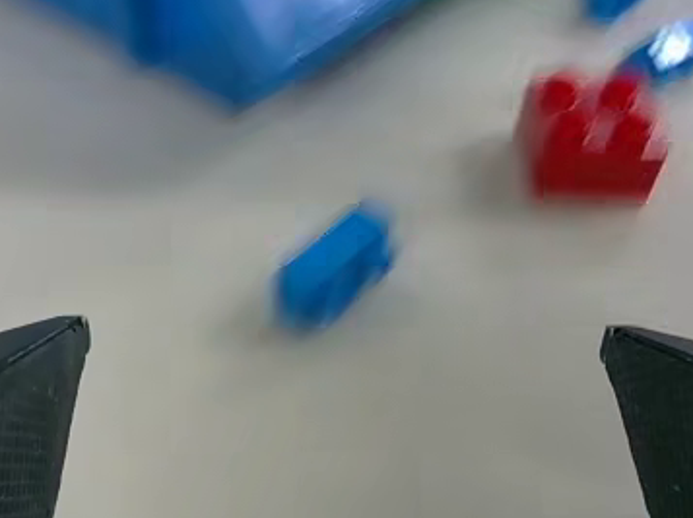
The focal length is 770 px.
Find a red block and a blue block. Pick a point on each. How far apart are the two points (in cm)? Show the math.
Red block: at (591, 136), depth ≈ 20.2 cm
Blue block: at (348, 259), depth ≈ 17.5 cm
Gap in the image plane ≈ 7.5 cm
Depth gap = 20.2 - 17.5 = 2.7 cm
Total distance = √(gap in the image plane² + depth gap²) = √(7.5² + 2.7²) = 8.0 cm
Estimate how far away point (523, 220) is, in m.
0.203
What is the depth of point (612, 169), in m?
0.203
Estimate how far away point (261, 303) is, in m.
0.185
